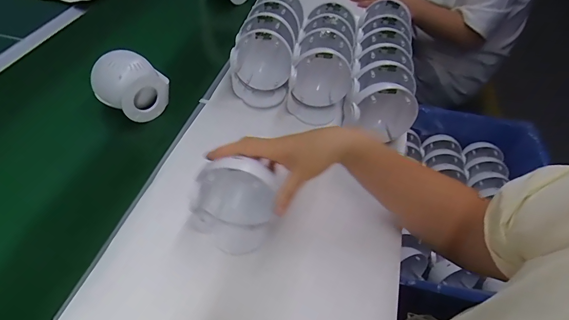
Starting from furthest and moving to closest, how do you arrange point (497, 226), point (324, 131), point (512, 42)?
point (512, 42) → point (324, 131) → point (497, 226)

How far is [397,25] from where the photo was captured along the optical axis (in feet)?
2.129

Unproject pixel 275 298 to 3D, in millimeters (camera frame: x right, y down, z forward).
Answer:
(-12, 187, 440)

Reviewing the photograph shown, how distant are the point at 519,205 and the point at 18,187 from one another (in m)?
0.889

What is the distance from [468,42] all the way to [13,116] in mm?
1084

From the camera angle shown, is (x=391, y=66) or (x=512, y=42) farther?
(x=512, y=42)

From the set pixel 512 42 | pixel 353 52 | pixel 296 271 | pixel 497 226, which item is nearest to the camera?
pixel 497 226

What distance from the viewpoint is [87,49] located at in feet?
2.981

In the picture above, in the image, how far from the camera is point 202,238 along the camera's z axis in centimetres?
44.6

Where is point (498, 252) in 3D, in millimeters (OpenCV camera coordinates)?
(189, 82, 296)

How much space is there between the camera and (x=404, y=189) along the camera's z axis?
1.457ft

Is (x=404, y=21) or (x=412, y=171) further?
(x=404, y=21)

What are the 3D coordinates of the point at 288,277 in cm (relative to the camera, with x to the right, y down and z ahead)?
(0.6, 16.2, 45.4)

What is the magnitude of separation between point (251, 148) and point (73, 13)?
721 millimetres

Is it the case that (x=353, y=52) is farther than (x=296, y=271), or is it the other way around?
(x=353, y=52)

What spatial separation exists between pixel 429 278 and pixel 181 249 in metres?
0.588

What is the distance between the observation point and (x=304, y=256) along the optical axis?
0.470 metres

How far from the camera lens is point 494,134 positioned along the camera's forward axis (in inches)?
35.00

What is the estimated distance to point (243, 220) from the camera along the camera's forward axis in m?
0.446

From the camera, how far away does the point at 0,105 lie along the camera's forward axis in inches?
26.75

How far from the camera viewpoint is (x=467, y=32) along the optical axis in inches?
32.49

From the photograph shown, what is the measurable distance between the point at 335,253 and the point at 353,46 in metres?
0.375

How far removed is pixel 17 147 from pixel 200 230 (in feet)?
1.796
